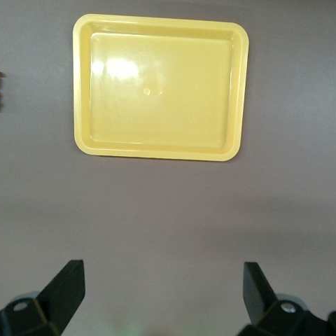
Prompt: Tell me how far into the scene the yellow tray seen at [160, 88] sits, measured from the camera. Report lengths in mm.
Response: Its depth is about 552 mm.

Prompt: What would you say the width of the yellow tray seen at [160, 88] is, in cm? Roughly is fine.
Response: Something like 34 cm.

